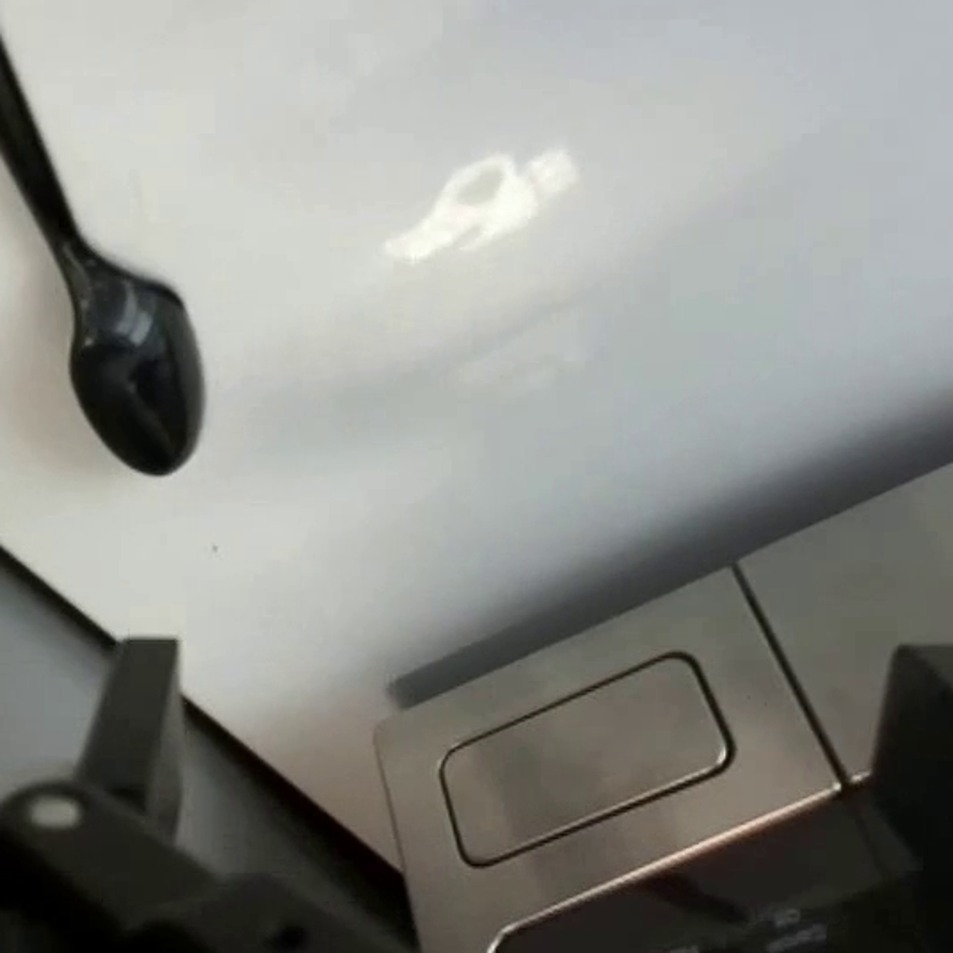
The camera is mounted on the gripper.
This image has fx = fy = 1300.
Q: The rounded rectangular button seen at (591, 758) less wide than 2 cm? (yes/no)
A: no
Q: How long is the rounded rectangular button seen at (591, 758) physically (cm)? Round it.
A: 6
Q: Could you figure out which of the black spoon seen at (139, 358) and the rounded rectangular button seen at (591, 758) is farther away?
A: rounded rectangular button
